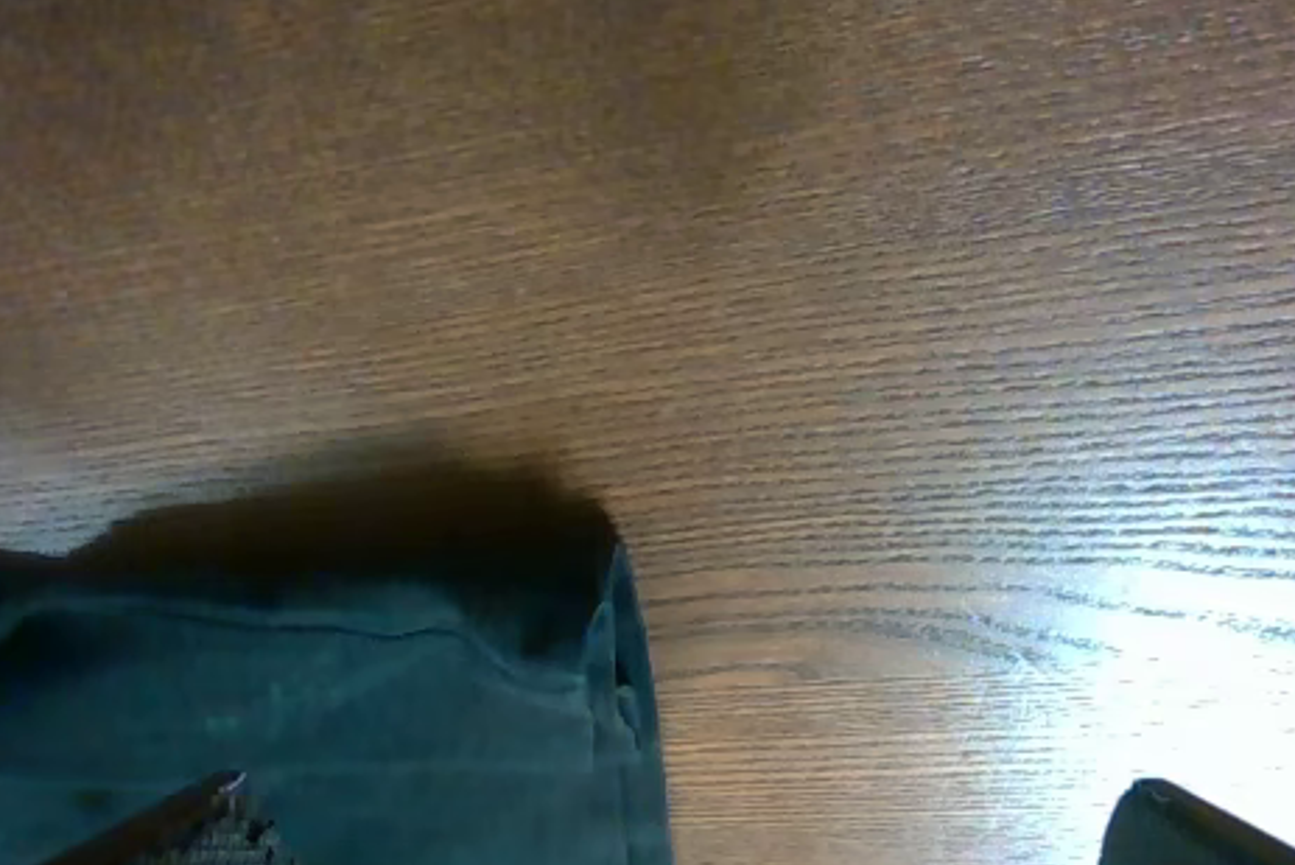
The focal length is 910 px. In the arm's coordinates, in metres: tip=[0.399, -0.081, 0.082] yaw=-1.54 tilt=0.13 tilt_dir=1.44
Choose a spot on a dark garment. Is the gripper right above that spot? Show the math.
Dark garment: at (32, 690)
Spot straight below the gripper: (746, 485)
Gap right in the image ≈ -0.177 m
Gap up in the image ≈ -0.066 m
Image right, in the arm's axes = (cos(yaw), sin(yaw)) = (cos(-1.54), sin(-1.54)) = (0.031, -1.000)
Image up, in the arm's axes = (-sin(yaw), cos(yaw)) = (1.000, 0.031)
Move = gap right × image right + gap up × image up = -0.177 × (0.031, -1.000) + (-0.066) × (1.000, 0.031) = (-0.071, 0.175) m
Target = tip + move = (0.399, -0.081) + (-0.071, 0.175) = (0.328, 0.094) m
Distance to move = √((-0.071)² + 0.175²) = 0.189 m
Lined up (within 0.02 m)? 0.189 ≥ 0.02, so no
